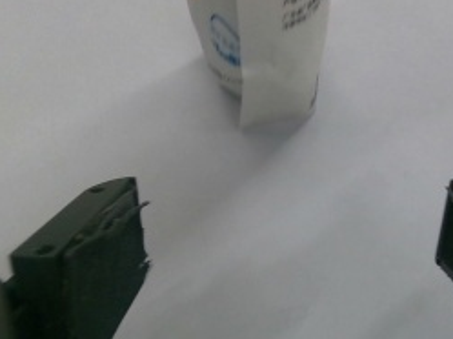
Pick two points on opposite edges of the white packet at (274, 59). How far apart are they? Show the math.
True size ≈ 4.2 cm
Edges: (208, 59), (321, 59)
Apparent size = 321 − 208 = 113 px
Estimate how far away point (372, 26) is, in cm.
19.7
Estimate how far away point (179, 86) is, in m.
0.17
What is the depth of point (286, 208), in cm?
14.6
